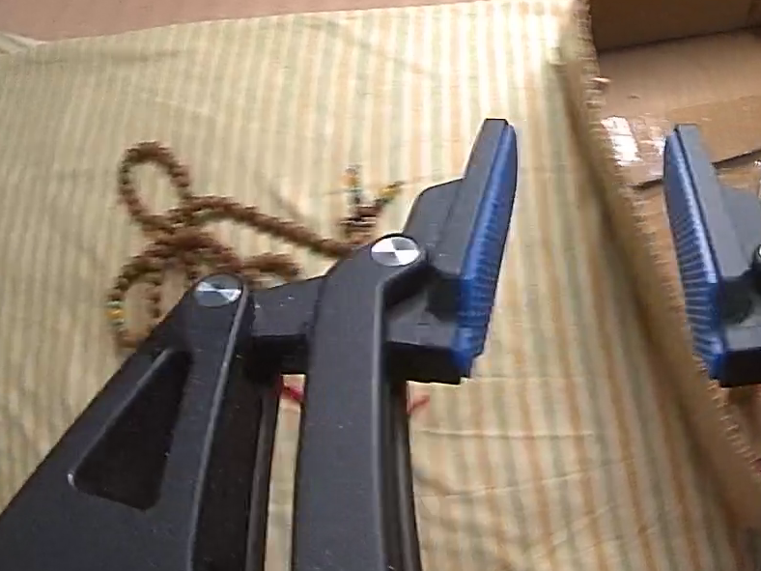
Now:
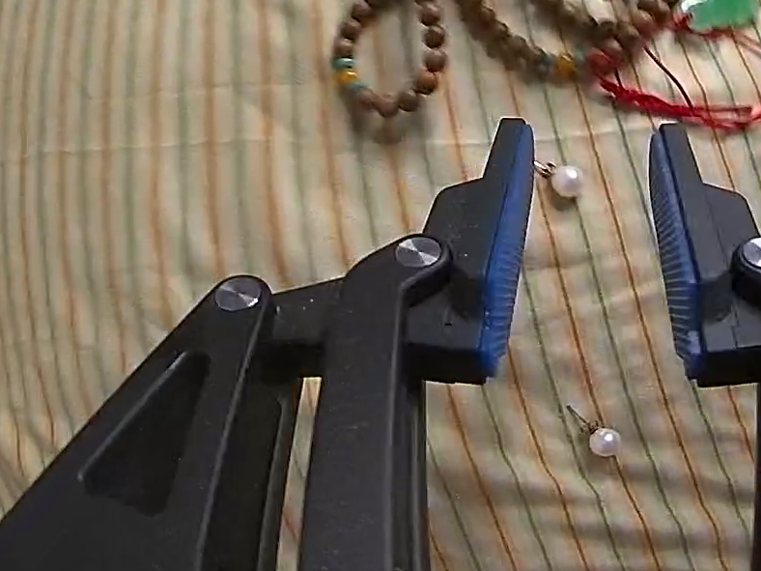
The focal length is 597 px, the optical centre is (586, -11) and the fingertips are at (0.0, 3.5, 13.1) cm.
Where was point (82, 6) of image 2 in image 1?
out of view
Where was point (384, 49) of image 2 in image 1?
[137, 303]
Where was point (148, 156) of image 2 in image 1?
[7, 319]
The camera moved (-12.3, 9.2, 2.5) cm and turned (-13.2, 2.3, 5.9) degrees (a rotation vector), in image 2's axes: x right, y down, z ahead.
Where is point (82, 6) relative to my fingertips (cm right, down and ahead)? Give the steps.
Match in image 1: out of view, so can't triangulate
Estimated depth ≈ 14.5 cm
Right of the camera ≈ -16.8 cm
Down from the camera ≈ 0.6 cm
From the fingertips = (right, down, depth) - fingertips = (-16.8, 0.6, 14.5) - (0.0, 3.5, 13.1) = (-16.8, -2.9, 1.4) cm
Is that point where the fingertips would close? no
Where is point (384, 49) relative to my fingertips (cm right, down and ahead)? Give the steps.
Match in image 1: (137, 303)
Lens distortion: too large to triangulate
Estimated depth ≈ 16.6 cm
Right of the camera ≈ -5.9 cm
Down from the camera ≈ 1.8 cm
From the fingertips = (right, down, depth) - fingertips = (-5.9, 1.8, 16.6) - (0.0, 3.5, 13.1) = (-5.9, -1.7, 3.5) cm
Is that point where the fingertips would close? no
